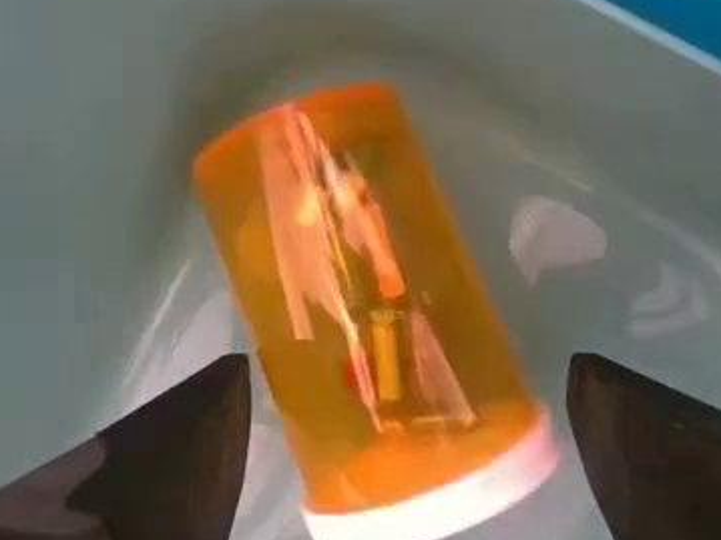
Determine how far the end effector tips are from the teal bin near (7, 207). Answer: 0.067 metres.
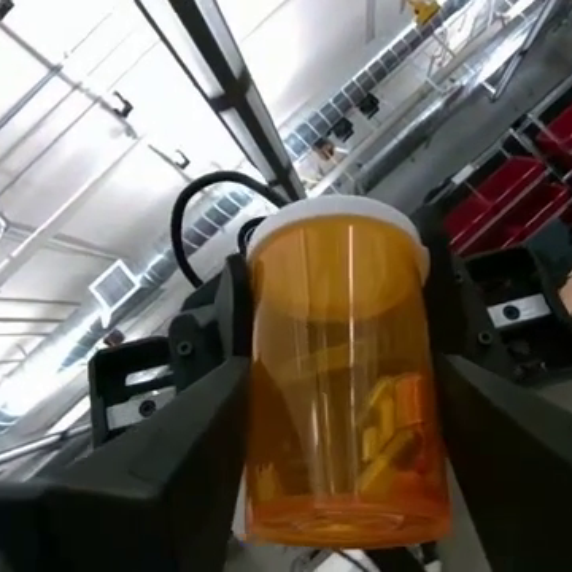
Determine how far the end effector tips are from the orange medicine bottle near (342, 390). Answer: 0.014 metres.
